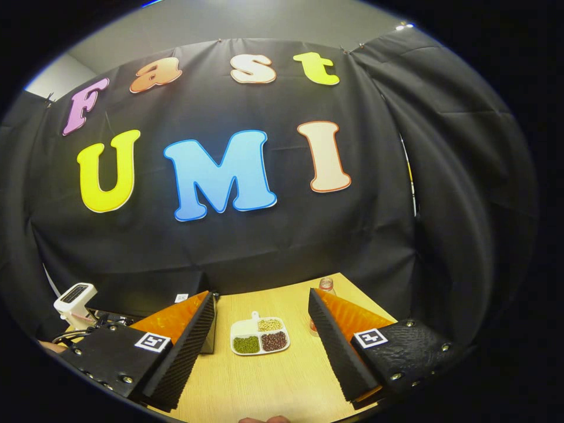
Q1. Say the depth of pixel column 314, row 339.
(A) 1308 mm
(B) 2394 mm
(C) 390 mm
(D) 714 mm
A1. (C) 390 mm

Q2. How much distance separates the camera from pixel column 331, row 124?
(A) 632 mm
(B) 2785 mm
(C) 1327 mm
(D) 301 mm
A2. (A) 632 mm

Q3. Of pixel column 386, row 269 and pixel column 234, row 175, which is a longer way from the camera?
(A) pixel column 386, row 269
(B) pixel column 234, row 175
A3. (A) pixel column 386, row 269

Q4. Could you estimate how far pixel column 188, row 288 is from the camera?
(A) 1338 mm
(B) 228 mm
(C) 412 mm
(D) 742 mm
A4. (C) 412 mm

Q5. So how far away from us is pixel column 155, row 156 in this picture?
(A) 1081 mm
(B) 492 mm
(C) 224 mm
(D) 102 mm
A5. (B) 492 mm

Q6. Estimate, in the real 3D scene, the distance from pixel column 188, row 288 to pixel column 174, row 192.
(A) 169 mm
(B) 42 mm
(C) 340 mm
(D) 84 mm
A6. (C) 340 mm

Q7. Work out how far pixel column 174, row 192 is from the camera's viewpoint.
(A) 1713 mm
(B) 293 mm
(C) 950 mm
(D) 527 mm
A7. (D) 527 mm

